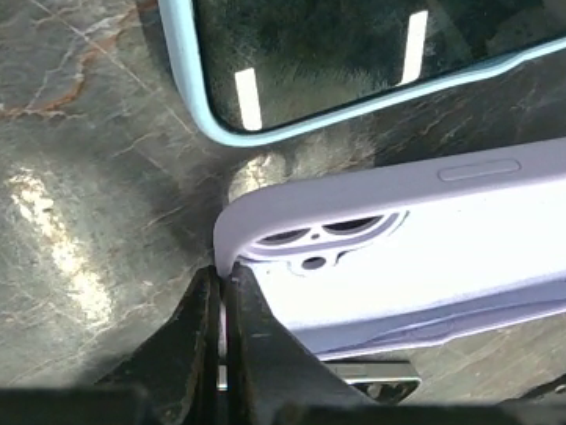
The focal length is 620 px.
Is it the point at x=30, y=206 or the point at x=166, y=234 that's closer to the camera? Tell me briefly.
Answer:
Going with the point at x=30, y=206.
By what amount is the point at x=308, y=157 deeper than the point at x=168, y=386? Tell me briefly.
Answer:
About 6.4cm.
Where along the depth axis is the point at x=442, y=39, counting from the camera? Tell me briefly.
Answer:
Roughly 11.5cm.
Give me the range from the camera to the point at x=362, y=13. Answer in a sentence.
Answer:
I'd say 10.3cm.
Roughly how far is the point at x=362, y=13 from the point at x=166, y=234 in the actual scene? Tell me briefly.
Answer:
Best guess: 6.7cm.
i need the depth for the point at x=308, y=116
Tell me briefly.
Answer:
11.6cm.
